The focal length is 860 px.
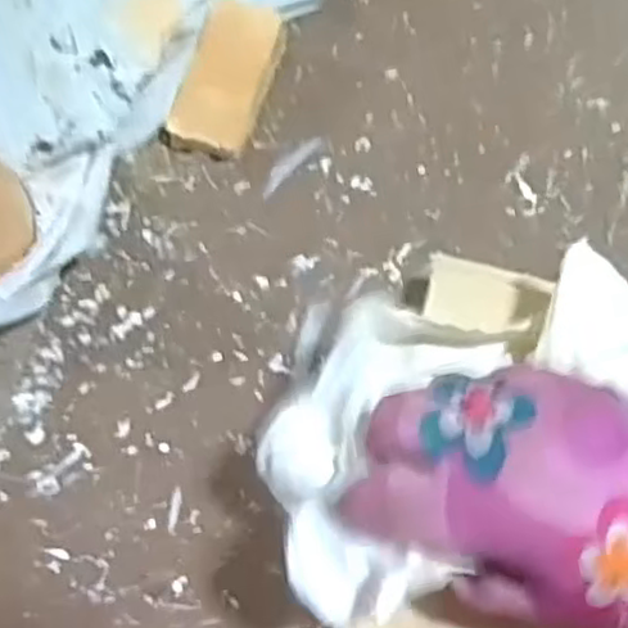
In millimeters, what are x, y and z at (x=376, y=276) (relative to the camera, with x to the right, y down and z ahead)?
(31, -17, 415)

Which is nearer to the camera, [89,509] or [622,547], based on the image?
[622,547]

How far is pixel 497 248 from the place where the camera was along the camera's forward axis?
0.415 meters

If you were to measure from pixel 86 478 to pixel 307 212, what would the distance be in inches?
6.43

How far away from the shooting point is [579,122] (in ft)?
1.435

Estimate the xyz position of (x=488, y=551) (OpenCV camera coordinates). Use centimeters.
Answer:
(5.4, 7.4, 25.5)

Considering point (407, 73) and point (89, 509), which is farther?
point (407, 73)

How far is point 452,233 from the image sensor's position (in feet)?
1.376

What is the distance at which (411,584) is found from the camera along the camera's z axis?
0.269 m

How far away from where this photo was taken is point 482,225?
16.53 inches

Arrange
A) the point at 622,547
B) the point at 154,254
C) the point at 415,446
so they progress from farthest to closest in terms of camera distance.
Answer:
1. the point at 154,254
2. the point at 415,446
3. the point at 622,547

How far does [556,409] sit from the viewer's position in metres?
0.272

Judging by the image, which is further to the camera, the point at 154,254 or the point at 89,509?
the point at 154,254

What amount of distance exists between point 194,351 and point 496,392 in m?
0.171

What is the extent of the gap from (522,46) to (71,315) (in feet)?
0.868

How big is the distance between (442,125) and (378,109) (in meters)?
0.034

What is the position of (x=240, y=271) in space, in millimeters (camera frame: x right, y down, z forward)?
(-34, -19, 420)

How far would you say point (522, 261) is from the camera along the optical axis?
0.411 metres

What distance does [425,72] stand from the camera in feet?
1.486

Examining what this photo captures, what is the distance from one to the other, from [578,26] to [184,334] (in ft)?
0.852

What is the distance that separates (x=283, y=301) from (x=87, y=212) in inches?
3.90

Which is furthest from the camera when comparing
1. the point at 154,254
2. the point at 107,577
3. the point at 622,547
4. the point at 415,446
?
the point at 154,254

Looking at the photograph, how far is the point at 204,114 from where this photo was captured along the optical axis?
1.408 ft
